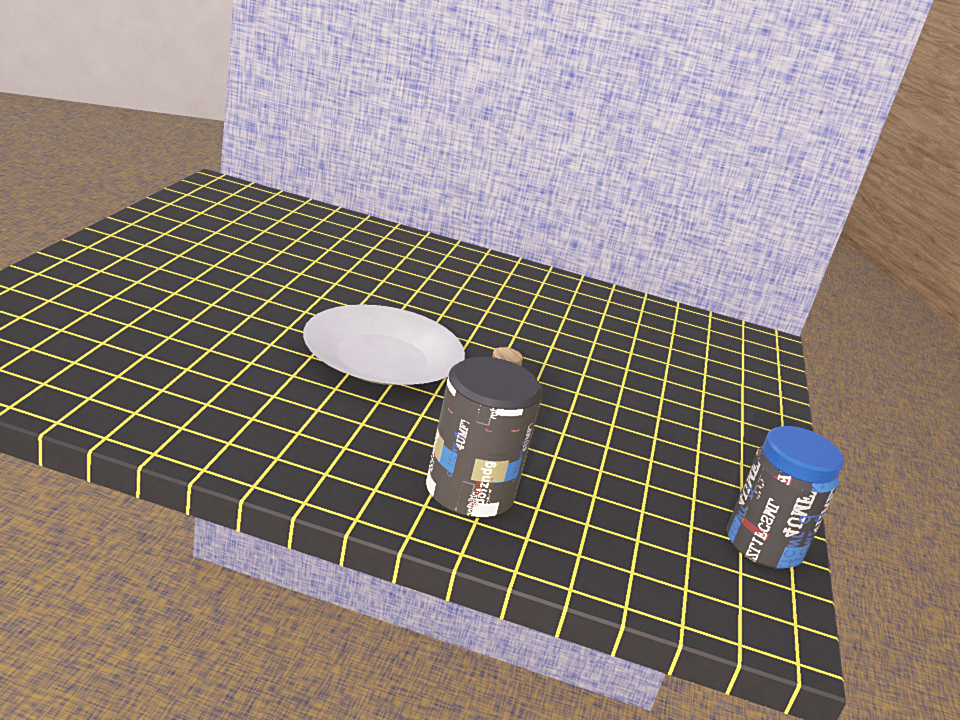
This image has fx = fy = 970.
Looking at this photo, would you say the can near 483,436 is nearer to the camera than the plate near 383,344? Return a boolean.
True
How far from the camera would you say the jar near 785,497 is in metres? Round it.
Approximately 0.75 m.
does the spot at 805,68 sit closer to the lens than the spot at 859,359 does
Return a boolean.
True
Which lies at a shorter distance from the camera: the spot at 835,392 or the spot at 862,227?
That would be the spot at 835,392.
What's the camera's distance to the spot at 470,420 in metres? Round it.
It's 0.72 m away.
